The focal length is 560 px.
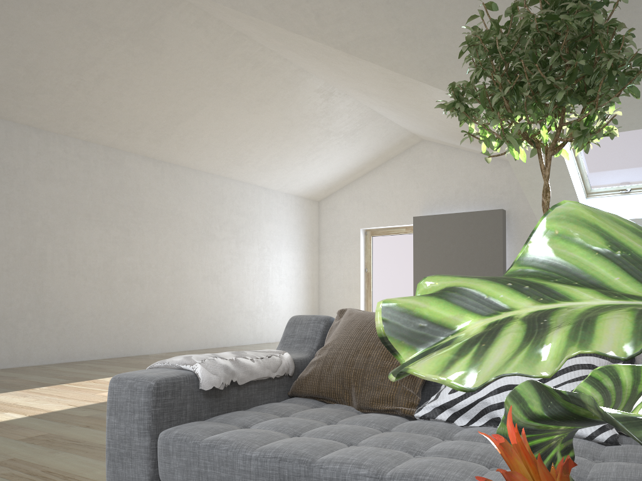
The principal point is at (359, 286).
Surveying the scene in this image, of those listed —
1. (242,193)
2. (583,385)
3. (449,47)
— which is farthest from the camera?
(242,193)

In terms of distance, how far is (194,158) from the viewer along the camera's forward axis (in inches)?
325

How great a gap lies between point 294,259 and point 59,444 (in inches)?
309

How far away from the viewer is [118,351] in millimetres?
7369

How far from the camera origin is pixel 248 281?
375 inches

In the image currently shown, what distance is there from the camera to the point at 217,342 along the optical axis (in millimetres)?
8882

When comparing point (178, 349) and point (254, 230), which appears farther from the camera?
point (254, 230)

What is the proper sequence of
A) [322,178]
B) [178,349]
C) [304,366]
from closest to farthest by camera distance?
1. [304,366]
2. [178,349]
3. [322,178]

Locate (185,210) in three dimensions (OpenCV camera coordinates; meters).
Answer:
(-2.62, -1.15, 8.37)

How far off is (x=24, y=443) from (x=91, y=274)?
180 inches

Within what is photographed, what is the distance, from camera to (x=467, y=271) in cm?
933

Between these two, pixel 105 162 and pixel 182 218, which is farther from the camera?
pixel 182 218

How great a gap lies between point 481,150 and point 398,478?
8627 millimetres

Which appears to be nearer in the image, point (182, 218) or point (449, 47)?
point (449, 47)

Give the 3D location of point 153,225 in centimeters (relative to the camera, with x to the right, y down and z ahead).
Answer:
(-291, -86, 788)

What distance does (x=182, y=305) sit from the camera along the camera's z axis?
8287mm

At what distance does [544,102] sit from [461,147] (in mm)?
7824

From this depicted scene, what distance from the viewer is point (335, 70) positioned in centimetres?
646

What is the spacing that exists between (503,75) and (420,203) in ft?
26.5

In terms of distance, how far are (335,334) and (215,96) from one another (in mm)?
5916

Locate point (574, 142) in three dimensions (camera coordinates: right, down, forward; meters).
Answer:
(0.80, -0.54, 2.07)

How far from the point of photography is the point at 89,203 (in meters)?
7.05

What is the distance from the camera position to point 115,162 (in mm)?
7365
